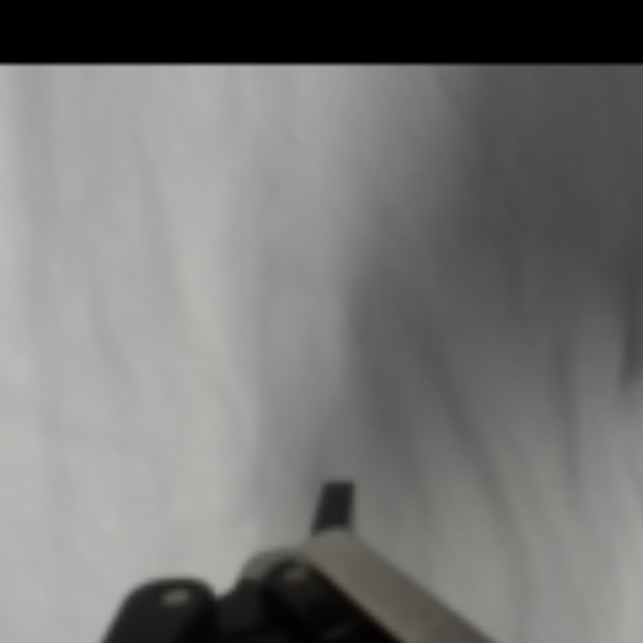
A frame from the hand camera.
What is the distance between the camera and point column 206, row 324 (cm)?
It's about 23.0 cm away.
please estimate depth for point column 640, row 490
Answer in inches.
Somewhere near 8.2 in.
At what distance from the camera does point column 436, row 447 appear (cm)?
About 22.1 cm.
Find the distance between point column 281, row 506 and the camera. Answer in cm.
23.5 cm.
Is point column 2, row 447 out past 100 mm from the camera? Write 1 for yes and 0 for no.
1
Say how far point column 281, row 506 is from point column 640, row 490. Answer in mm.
Straight line: 129 mm.
